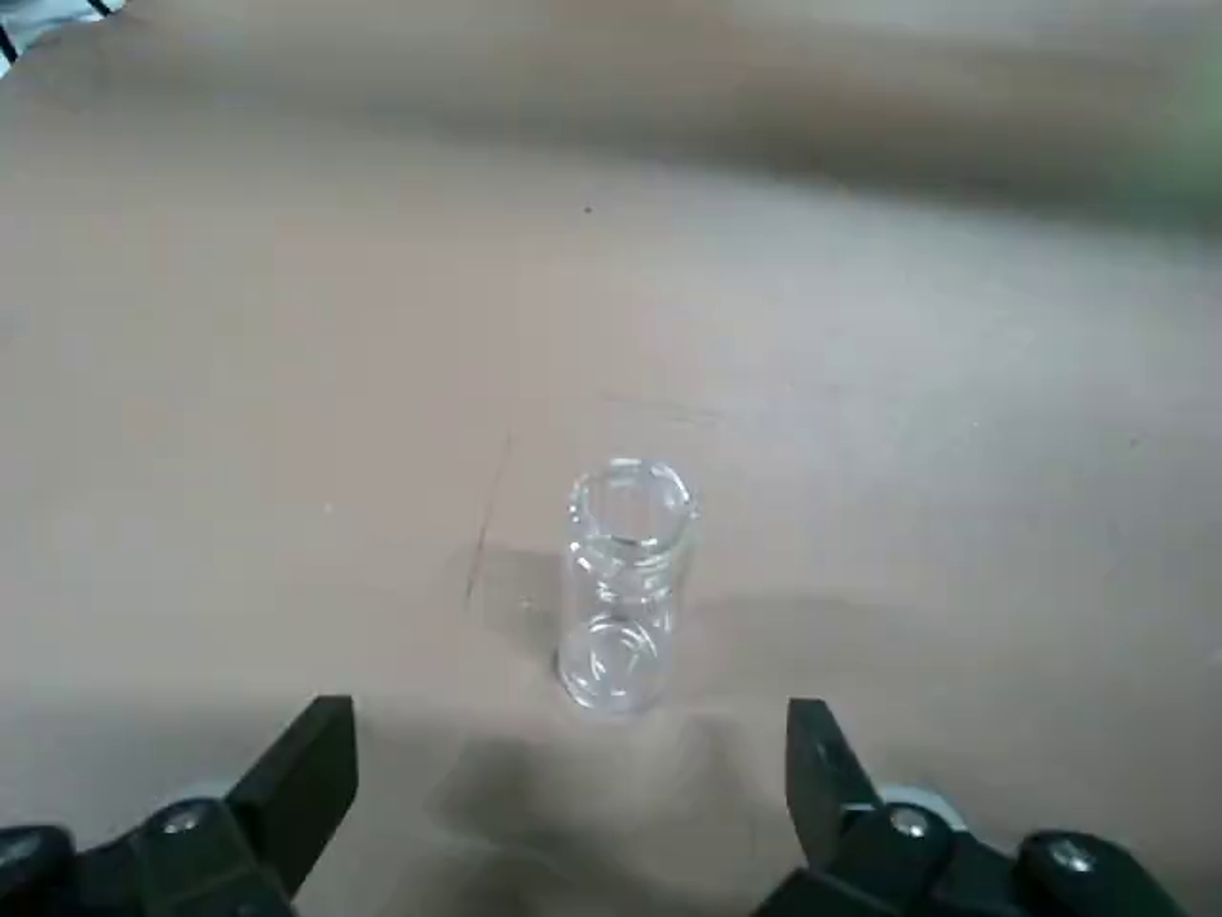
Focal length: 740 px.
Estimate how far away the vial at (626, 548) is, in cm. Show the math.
Physical size ~ 6.4 cm
Edge pixels: (600, 709), (641, 460)
Apparent size = sqrt((641 - 600)**2 + (709 - 460)**2) = 252 px
Distance = focal length * physical size / apparent size = 740 * 6.4 / 252 = 18.8 cm
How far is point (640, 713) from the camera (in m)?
0.19
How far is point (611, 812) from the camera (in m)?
0.17
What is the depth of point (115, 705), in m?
0.18
